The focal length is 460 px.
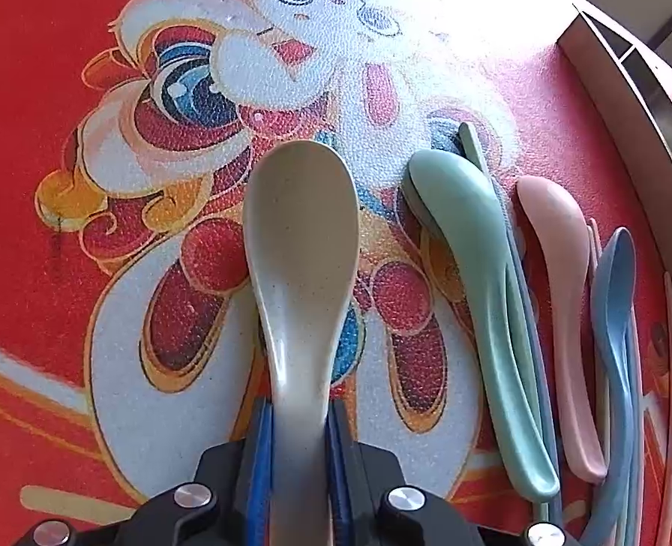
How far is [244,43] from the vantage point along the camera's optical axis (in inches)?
7.62

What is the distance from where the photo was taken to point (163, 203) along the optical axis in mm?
145

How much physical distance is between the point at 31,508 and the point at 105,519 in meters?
0.022

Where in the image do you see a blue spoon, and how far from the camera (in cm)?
(619, 318), 17.6 cm

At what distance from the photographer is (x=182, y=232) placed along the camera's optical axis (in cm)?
14.4

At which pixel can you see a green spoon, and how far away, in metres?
(478, 278), 0.165 metres

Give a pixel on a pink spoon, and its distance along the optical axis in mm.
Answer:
(562,286), 182 mm

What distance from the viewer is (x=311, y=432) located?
0.112 metres

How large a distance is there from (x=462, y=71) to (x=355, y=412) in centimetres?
20.4

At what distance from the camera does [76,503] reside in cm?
9.8

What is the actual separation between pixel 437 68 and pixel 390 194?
0.107 metres

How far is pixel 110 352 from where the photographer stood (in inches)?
4.72

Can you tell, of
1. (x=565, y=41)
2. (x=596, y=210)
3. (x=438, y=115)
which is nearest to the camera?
(x=438, y=115)

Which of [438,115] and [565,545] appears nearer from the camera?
[565,545]

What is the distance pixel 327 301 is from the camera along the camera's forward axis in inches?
5.27

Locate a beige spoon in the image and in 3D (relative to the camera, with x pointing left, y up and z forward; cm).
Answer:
[301,273], at (1.0, 0.0, 13.7)

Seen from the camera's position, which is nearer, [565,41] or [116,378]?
[116,378]

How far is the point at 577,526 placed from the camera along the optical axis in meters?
0.149

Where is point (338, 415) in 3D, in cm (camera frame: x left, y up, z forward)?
(-0.1, -3.5, 11.1)

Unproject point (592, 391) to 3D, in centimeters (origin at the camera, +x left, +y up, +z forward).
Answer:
(-11.5, -5.1, 17.8)

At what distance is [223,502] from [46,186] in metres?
0.119
